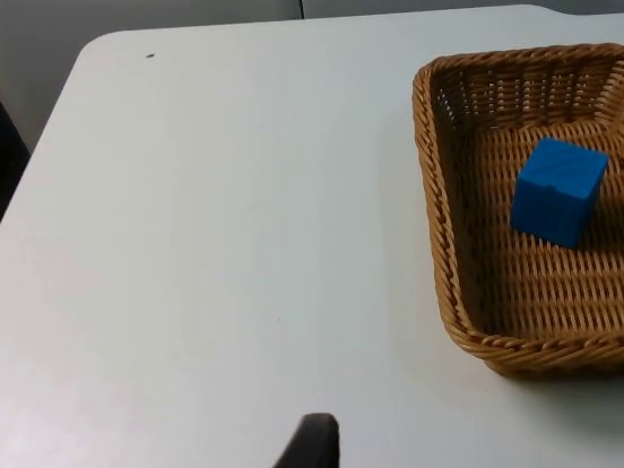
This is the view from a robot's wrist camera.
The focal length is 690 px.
Teleop here, how wide is the blue cube near (561, 176) so I can set the jaws, in metres? Leave out the unit.
Answer:
0.055
Please tell me the depth of the blue cube near (561, 176) as seen from the camera. In metres, please. Leave out the unit.
Answer:
0.485
